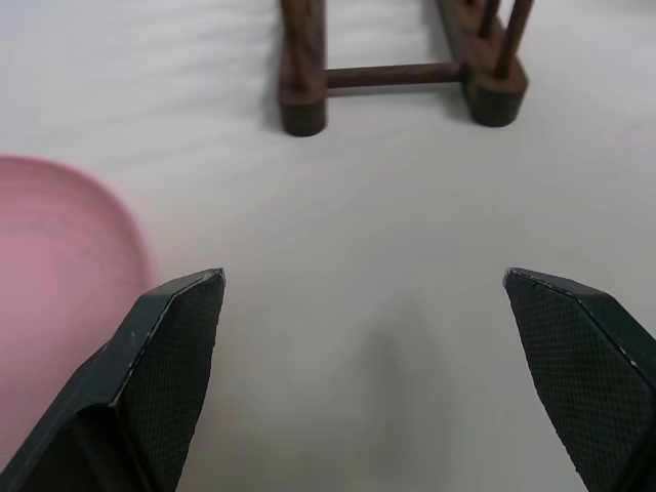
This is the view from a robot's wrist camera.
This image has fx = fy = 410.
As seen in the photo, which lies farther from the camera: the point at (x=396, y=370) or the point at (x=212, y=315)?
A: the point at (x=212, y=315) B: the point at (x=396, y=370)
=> B: the point at (x=396, y=370)
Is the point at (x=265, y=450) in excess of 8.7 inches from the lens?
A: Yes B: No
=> B: No
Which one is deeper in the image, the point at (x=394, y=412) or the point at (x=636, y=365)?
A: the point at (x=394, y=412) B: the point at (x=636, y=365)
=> A: the point at (x=394, y=412)
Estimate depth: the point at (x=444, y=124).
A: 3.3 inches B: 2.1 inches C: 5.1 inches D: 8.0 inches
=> D: 8.0 inches
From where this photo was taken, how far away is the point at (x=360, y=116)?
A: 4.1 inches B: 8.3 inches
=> B: 8.3 inches
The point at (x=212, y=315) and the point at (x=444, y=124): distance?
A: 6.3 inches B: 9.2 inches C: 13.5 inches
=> A: 6.3 inches
